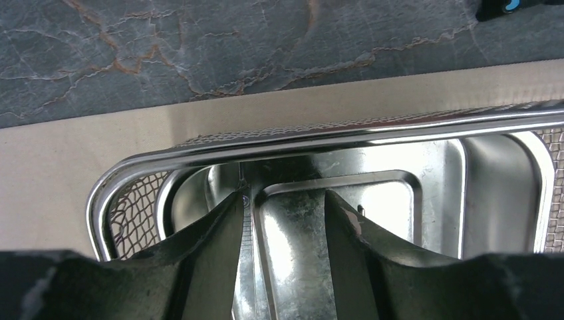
how much further is the point at (x=294, y=210) than the point at (x=159, y=251) from the cam
Give it in centimeters. -> 8.9
The point at (x=56, y=135) closer than the point at (x=379, y=306)? -> no
How far off is the point at (x=444, y=82) from whoever took this picture in centimeters? -> 15.2
Report the depth value at the point at (x=487, y=89). Give it in centimeters. -> 15.2
Checking: how far is the point at (x=95, y=75) from my camera right now in centimeters? -> 15.1
How far would I have to move to get from the point at (x=379, y=306) to the point at (x=95, y=75) in a straight line in centimeters? -> 16.9
Roughly how far is the point at (x=159, y=251) from the point at (x=487, y=89) in the actual scene in centimeters? -> 17.2
